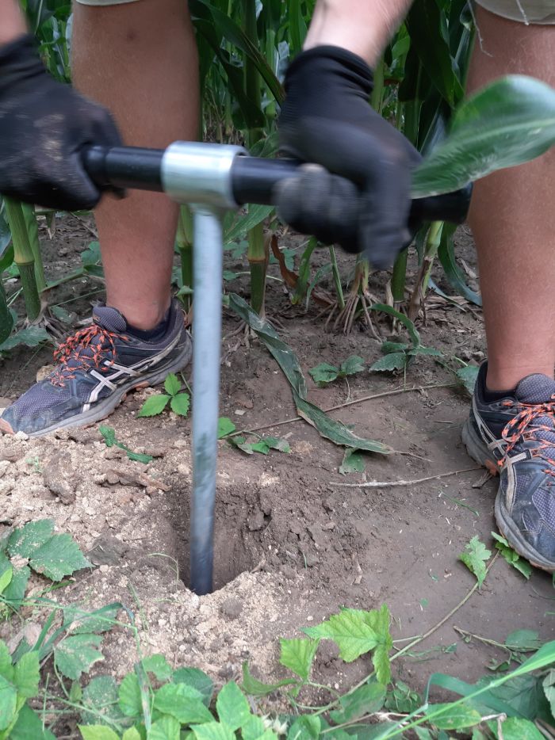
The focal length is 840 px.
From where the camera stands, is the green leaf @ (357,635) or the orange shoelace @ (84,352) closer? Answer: the green leaf
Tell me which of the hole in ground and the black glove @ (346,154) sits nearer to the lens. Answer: the black glove
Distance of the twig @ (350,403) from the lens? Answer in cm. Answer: 120.0 cm
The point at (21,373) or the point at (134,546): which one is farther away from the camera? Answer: the point at (21,373)
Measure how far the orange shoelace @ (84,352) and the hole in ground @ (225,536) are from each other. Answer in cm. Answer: 34.5 cm
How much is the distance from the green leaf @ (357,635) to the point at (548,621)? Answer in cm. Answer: 22.7 cm
